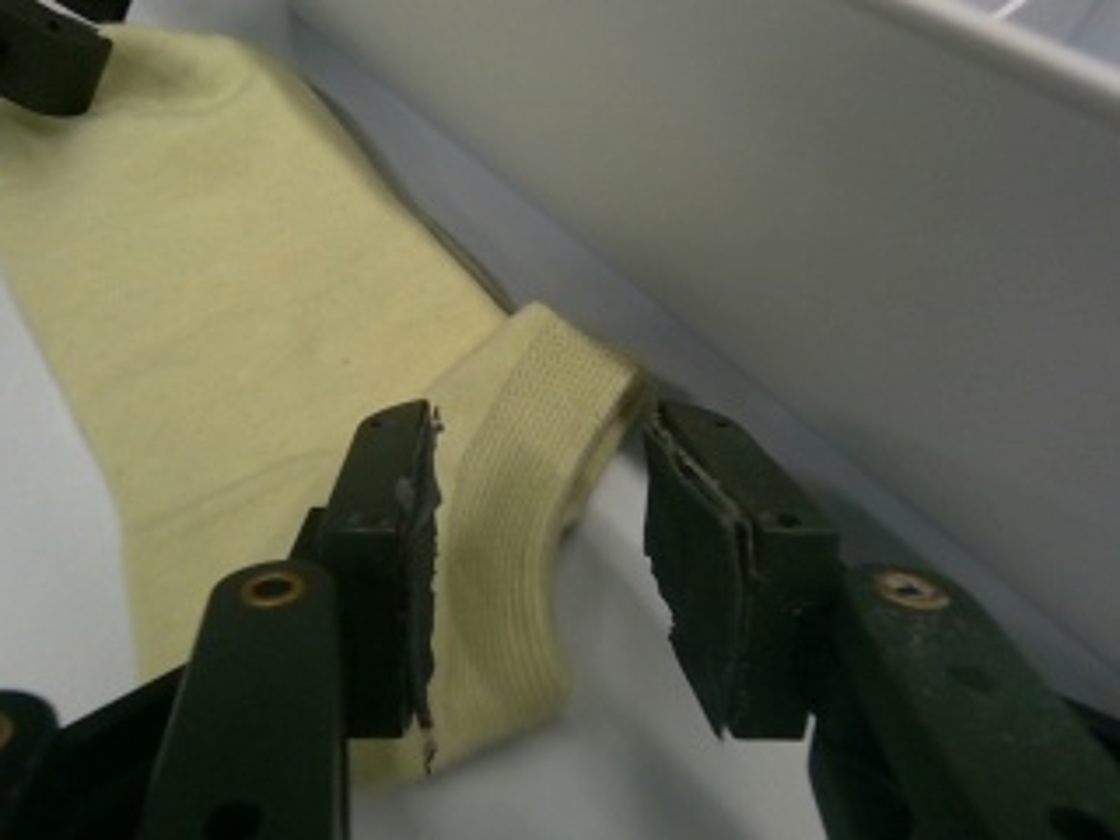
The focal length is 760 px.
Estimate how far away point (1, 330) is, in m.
0.16
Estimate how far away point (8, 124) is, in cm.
17.0
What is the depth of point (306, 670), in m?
0.06
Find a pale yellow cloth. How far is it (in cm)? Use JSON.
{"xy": [250, 306], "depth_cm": 14.3}
